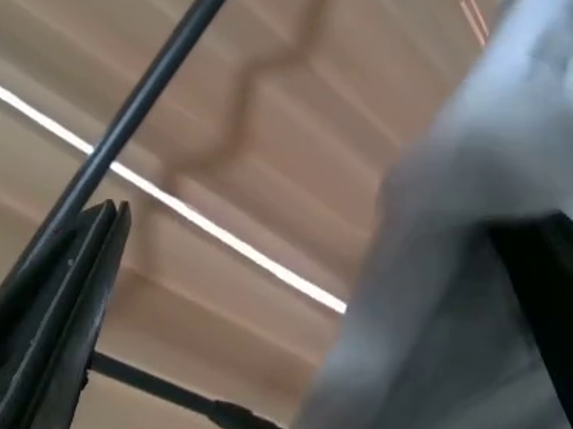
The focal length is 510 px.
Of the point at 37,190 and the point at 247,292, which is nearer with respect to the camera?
the point at 37,190

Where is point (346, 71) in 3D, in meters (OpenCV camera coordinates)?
(0.089, -0.218, 0.786)

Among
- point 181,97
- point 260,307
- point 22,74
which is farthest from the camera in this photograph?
point 260,307

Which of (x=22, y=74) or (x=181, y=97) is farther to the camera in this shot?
(x=181, y=97)

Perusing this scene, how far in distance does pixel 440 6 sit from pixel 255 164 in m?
0.391

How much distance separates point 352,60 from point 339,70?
2.7cm

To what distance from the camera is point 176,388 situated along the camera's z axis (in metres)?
0.577

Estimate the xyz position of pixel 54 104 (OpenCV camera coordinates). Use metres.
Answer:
(-0.272, -0.129, 0.586)

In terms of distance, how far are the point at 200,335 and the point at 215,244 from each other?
0.177 metres

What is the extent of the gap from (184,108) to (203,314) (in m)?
0.333

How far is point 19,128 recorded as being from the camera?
57.7 centimetres

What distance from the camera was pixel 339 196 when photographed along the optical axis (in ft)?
2.735

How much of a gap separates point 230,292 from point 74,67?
0.396 metres

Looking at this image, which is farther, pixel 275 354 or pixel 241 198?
pixel 275 354

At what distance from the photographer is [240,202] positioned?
73.5 cm

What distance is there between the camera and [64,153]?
0.607 metres

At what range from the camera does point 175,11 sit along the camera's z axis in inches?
25.29

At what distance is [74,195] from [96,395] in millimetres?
421

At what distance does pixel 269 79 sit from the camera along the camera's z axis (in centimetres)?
71.4

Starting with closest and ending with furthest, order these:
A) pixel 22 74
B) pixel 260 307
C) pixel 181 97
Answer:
pixel 22 74
pixel 181 97
pixel 260 307

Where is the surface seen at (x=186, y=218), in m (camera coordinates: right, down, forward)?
(-0.142, 0.005, 0.700)

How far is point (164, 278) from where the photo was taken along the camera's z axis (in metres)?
0.763

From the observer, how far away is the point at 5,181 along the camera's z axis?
0.611 m
